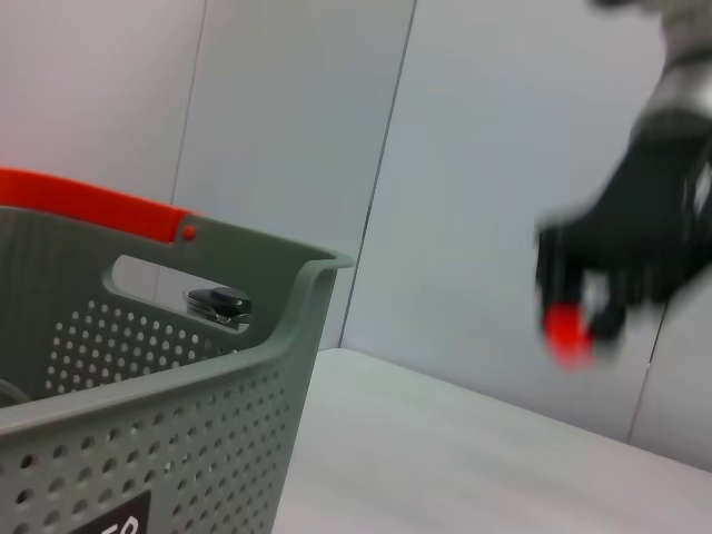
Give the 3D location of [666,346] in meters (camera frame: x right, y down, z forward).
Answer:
(0.372, 0.088, 0.800)

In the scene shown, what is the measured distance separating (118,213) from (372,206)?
0.529 m

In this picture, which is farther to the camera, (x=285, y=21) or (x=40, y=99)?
(x=285, y=21)

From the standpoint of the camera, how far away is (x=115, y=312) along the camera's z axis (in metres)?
0.433

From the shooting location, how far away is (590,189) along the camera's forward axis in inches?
32.39

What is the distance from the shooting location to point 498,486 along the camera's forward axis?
0.597 metres

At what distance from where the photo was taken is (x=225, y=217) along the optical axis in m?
0.657

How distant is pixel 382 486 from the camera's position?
546 mm

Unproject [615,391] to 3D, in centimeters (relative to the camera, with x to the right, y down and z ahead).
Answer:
(32.1, 14.4, 82.2)

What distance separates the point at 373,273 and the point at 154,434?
2.337 feet

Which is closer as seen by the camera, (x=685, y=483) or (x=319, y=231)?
(x=685, y=483)

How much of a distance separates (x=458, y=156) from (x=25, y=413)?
76.5 cm

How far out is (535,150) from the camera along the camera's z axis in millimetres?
845

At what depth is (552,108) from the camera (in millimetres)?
836

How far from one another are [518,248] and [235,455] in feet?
2.091

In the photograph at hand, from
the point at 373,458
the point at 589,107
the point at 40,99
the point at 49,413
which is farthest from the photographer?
the point at 589,107

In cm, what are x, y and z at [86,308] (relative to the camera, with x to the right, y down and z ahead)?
(-16.9, 2.4, 43.8)

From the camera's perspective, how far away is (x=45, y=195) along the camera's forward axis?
0.439 metres

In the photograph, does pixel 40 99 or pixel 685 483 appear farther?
pixel 685 483

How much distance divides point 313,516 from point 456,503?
0.132 metres

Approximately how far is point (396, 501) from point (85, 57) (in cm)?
39.9

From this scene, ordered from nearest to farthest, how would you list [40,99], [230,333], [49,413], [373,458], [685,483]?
1. [49,413]
2. [230,333]
3. [40,99]
4. [373,458]
5. [685,483]

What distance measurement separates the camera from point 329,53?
29.51 inches
